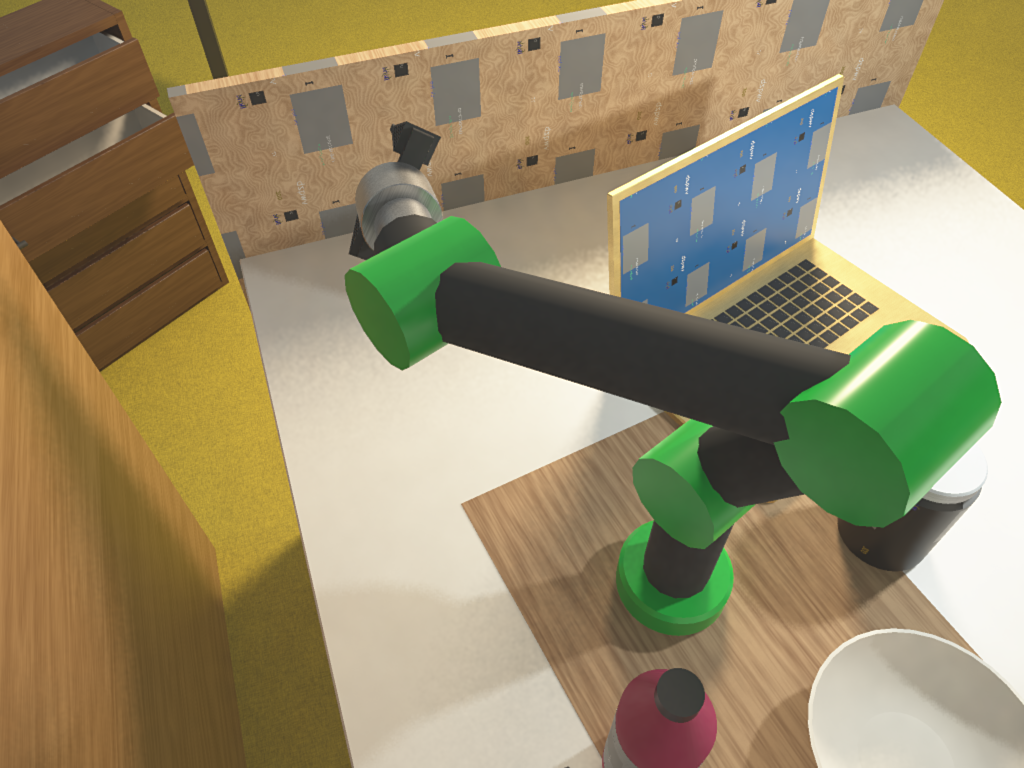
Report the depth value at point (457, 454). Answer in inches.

33

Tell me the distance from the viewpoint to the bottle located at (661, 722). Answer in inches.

20

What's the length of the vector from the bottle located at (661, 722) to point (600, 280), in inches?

24

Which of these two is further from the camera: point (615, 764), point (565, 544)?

point (565, 544)

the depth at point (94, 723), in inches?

30

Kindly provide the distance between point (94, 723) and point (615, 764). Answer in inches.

20

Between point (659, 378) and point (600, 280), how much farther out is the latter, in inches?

21

